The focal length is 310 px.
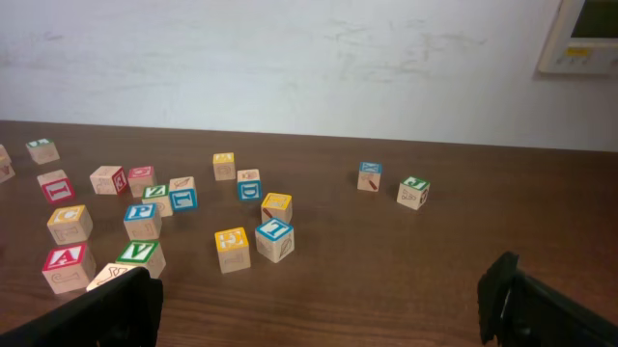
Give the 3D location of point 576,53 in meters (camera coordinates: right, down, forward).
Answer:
(0.442, -0.194, 0.507)

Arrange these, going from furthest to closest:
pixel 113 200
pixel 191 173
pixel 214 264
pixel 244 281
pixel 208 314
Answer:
pixel 191 173 → pixel 113 200 → pixel 214 264 → pixel 244 281 → pixel 208 314

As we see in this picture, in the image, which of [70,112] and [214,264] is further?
[70,112]

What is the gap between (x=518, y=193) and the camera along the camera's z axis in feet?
1.514

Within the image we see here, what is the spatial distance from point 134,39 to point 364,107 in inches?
17.72

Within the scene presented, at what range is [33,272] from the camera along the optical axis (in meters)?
0.317

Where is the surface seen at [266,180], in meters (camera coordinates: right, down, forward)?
(-0.062, 0.013, 0.481)

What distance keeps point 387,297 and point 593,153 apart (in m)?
0.565

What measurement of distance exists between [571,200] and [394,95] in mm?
317

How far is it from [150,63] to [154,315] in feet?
2.043

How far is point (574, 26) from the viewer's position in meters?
0.489

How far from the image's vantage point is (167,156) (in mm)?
548

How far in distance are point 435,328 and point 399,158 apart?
1.084 feet

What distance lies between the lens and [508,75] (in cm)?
54.7

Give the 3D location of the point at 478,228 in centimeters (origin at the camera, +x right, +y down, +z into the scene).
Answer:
(21.5, 7.1, 38.8)

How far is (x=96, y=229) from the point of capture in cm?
37.6

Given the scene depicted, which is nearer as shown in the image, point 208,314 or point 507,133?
point 208,314

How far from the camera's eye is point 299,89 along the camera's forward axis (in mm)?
598

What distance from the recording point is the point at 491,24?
51.1cm

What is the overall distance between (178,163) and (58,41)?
0.357 meters

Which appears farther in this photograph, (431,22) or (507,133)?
(507,133)

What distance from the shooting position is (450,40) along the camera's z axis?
53.0cm

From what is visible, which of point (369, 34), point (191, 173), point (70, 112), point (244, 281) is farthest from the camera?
point (70, 112)
